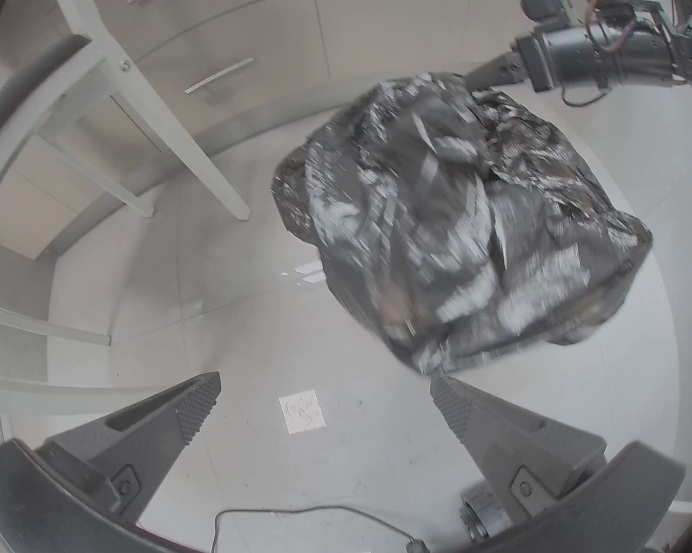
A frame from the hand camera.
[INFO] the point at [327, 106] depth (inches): 21.2
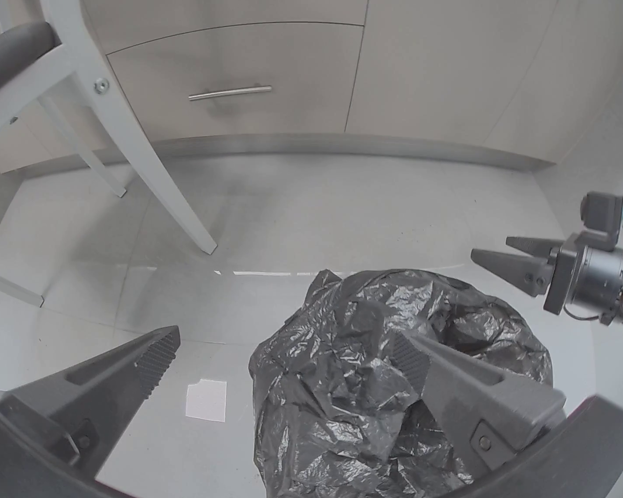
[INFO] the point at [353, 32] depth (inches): 10.2
